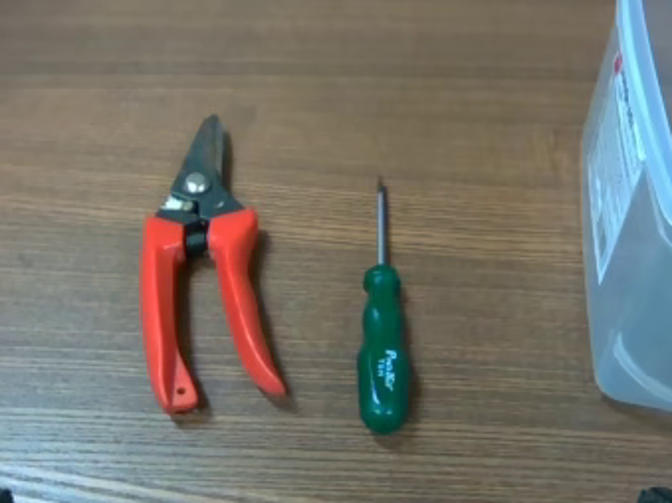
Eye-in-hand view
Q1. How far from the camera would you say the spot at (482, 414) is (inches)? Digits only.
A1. 9.3

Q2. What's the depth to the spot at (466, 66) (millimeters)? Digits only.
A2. 399

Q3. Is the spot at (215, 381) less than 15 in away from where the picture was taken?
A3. Yes.

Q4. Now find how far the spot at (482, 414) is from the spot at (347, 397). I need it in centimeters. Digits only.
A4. 5.1

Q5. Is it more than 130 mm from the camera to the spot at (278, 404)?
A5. Yes.

